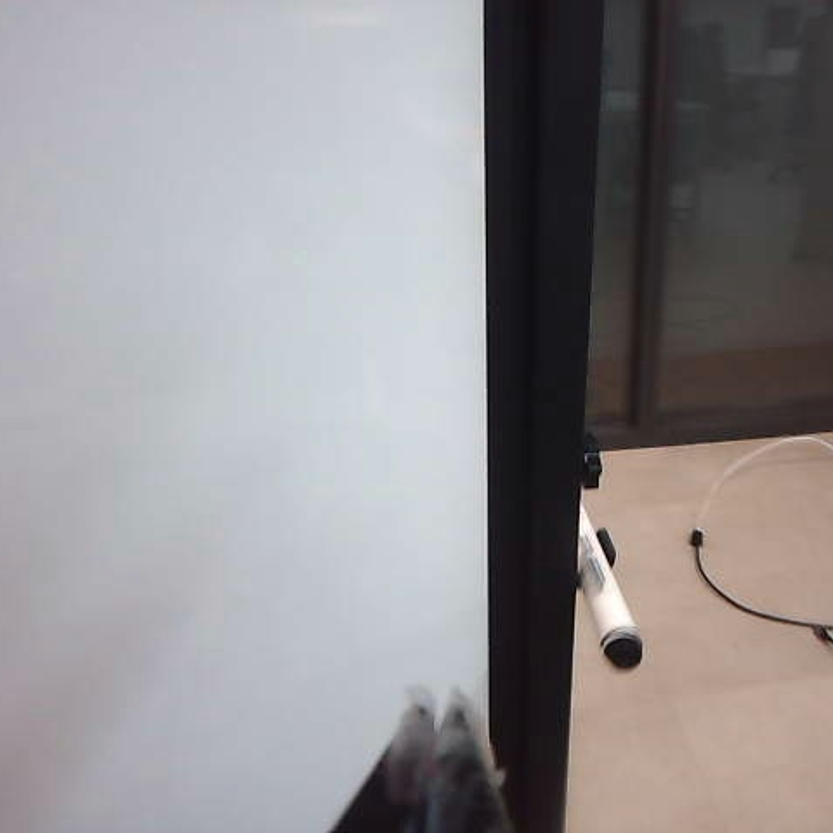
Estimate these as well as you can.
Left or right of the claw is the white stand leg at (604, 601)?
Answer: Right for the white stand leg at (604, 601).
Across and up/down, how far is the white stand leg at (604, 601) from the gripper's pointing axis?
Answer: You'd move 4.3 cm right and 15.2 cm down.
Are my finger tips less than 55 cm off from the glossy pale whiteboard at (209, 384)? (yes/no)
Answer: yes
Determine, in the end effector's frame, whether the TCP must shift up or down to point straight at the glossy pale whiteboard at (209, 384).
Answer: Move the gripper down.
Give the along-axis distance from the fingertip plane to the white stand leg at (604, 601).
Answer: About 17.4 cm, forward only.
